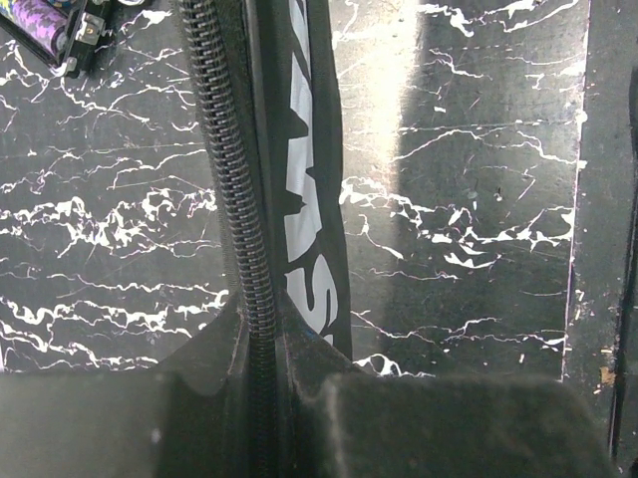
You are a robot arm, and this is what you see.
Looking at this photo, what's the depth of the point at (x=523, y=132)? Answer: 32.5 centimeters from the camera.
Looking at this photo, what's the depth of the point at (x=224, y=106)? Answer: 9.2 centimeters from the camera.
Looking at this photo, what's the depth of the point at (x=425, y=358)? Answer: 37.6 centimeters from the camera.
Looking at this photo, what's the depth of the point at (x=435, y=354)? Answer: 37.2 centimeters from the camera.
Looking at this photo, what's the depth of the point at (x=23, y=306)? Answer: 55.6 centimeters from the camera.
